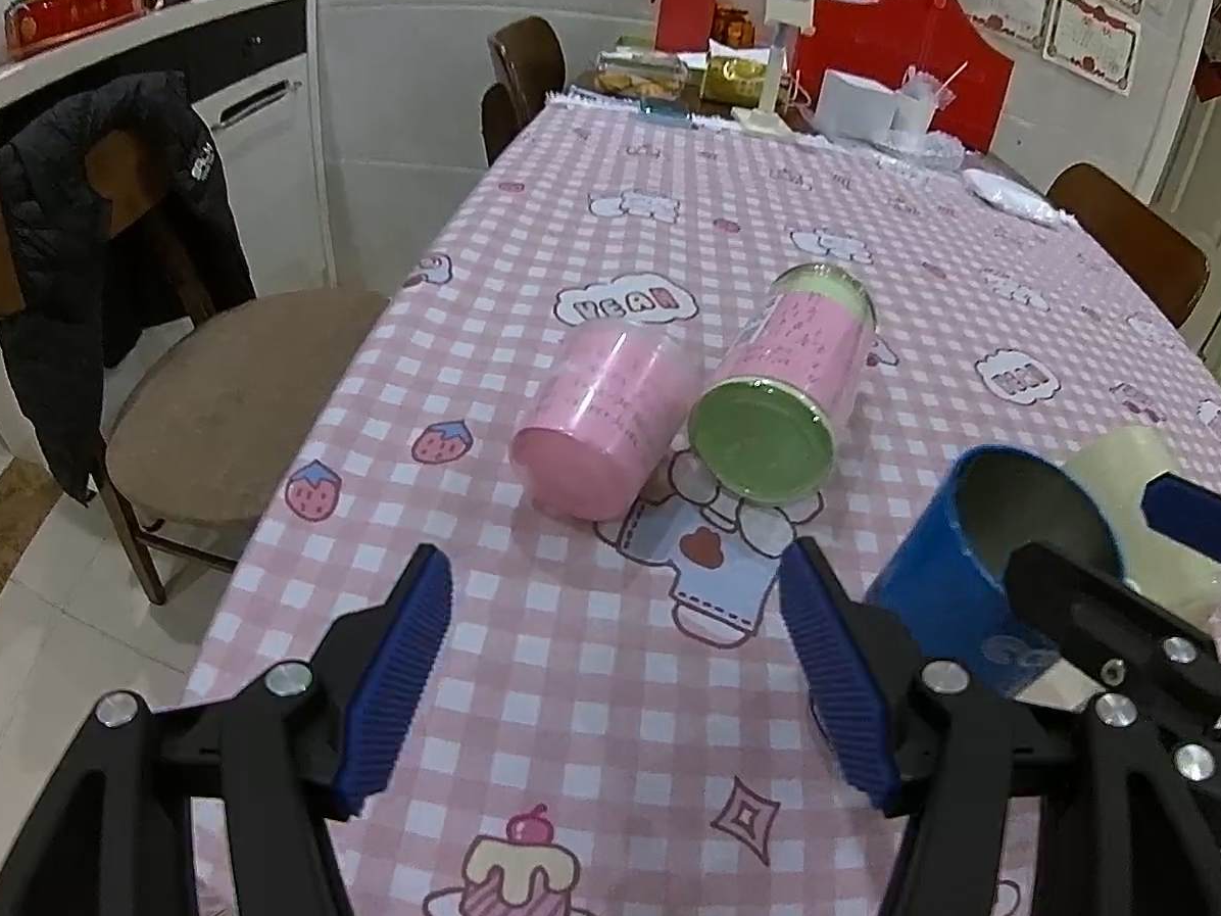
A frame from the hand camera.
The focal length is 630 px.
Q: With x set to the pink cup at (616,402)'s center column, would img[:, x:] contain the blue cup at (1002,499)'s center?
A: yes
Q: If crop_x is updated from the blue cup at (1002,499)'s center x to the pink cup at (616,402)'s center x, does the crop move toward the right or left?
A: left
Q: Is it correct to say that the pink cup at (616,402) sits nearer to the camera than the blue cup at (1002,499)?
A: no
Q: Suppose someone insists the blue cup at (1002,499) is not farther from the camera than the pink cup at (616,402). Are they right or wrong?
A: right
